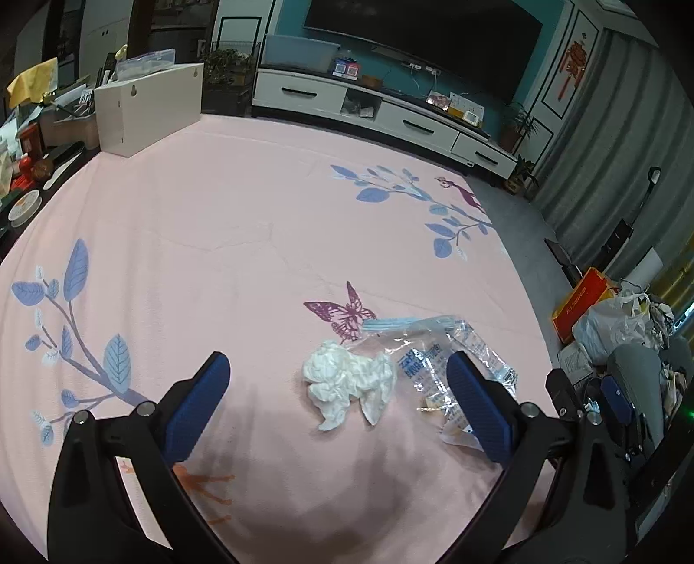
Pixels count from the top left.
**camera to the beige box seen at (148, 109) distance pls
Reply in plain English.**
Looks like 25.7cm.

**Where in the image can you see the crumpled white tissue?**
(347, 382)

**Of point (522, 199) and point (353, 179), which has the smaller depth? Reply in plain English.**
It's point (353, 179).

